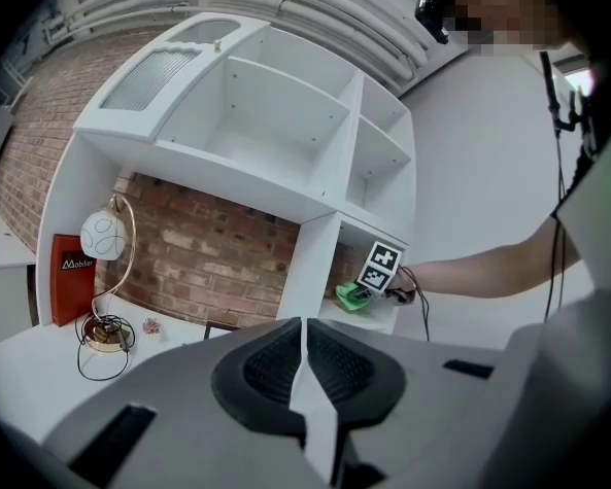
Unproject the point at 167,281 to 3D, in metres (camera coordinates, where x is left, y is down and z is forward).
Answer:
(0.494, 0.135, 0.443)

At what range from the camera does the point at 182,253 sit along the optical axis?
0.466 m

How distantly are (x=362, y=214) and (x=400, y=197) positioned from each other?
268 millimetres

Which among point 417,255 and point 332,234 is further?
point 417,255

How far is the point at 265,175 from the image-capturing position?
275 mm

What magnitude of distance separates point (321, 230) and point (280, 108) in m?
0.425

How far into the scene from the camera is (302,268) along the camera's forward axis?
431 mm

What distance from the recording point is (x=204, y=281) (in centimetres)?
49.3

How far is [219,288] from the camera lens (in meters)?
0.512

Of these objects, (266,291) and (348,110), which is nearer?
(348,110)

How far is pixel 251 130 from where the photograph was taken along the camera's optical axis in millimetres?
493

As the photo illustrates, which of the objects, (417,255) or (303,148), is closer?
(303,148)

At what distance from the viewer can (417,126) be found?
810mm

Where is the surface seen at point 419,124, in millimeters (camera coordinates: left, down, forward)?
(-819, -857, 793)

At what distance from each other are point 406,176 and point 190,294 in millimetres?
894

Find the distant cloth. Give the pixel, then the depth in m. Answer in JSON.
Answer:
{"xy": [352, 299], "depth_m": 0.433}

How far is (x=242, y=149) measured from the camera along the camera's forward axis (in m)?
0.486

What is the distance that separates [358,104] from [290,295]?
0.640 m
